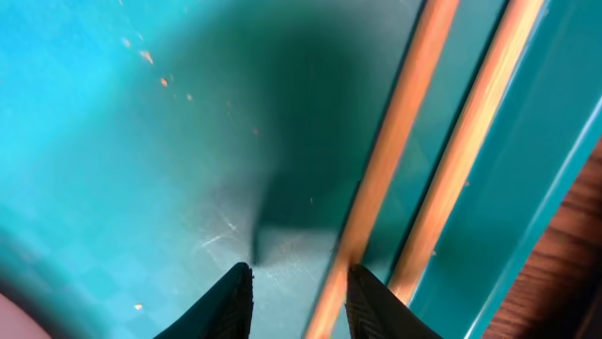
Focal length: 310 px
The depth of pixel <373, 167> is 3.5 inches.
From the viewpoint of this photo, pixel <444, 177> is 3.4 inches away.
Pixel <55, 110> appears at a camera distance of 3.6 inches.
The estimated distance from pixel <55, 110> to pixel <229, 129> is 2.1 inches.
